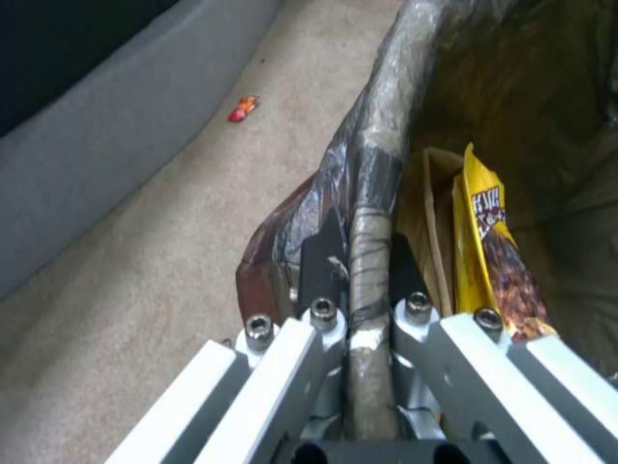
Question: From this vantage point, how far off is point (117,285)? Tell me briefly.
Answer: Looks like 49.9 centimetres.

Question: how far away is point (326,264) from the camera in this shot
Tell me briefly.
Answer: Depth: 11.2 centimetres.

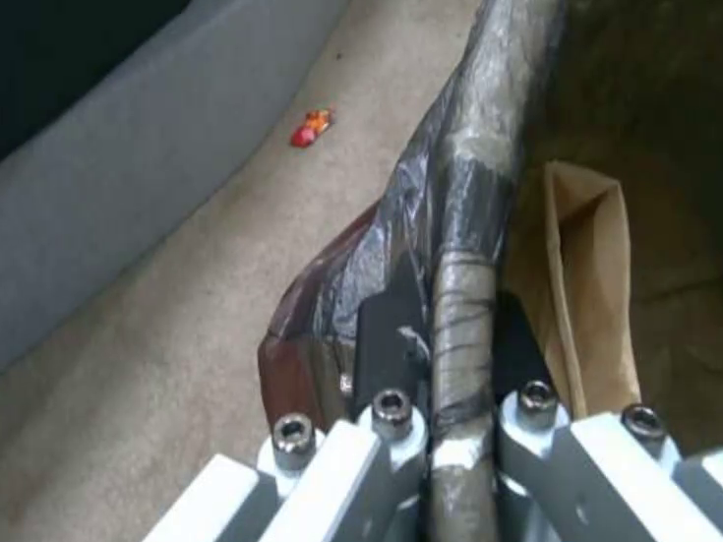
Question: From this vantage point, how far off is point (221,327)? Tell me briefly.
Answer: Looks like 56.7 centimetres.

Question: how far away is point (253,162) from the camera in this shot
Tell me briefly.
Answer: Depth: 72.9 centimetres.

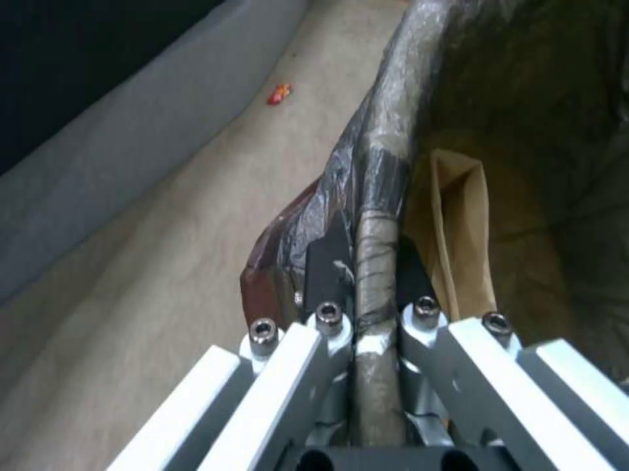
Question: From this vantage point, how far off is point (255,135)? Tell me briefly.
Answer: Looks like 75.7 centimetres.

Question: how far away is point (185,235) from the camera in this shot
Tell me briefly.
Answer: Depth: 59.8 centimetres.

